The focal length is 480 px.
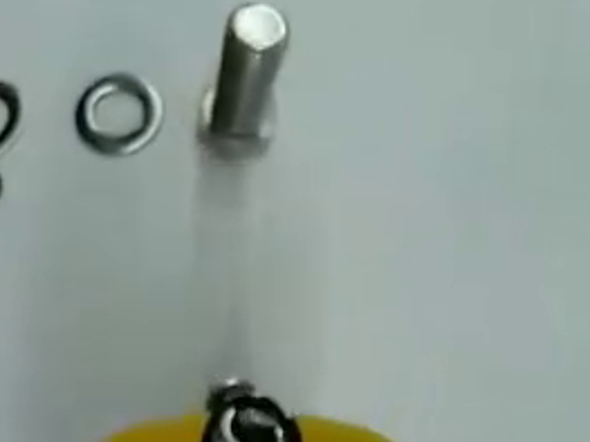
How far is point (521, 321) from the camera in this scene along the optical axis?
0.638 ft

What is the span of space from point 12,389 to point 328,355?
0.386 ft

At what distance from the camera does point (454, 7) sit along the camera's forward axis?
0.232 meters

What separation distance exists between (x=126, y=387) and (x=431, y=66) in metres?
0.194

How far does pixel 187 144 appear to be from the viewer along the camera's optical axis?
18.0 centimetres

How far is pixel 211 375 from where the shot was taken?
161 mm

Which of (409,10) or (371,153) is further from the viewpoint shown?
(409,10)

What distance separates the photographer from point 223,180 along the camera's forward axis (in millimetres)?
179

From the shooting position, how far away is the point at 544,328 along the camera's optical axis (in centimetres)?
19.7

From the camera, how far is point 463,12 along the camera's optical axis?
23.3 centimetres

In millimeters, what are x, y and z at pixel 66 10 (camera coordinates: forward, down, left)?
(182, -96, 101)

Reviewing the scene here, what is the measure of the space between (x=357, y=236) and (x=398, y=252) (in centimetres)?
1.8

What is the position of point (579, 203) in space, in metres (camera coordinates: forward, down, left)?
(0.219, -0.008, -0.151)

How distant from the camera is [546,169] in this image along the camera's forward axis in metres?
0.218

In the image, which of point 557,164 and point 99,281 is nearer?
point 99,281

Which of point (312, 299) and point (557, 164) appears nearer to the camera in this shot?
point (312, 299)

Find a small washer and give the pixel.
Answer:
(259, 422)

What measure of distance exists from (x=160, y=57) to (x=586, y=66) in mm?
253
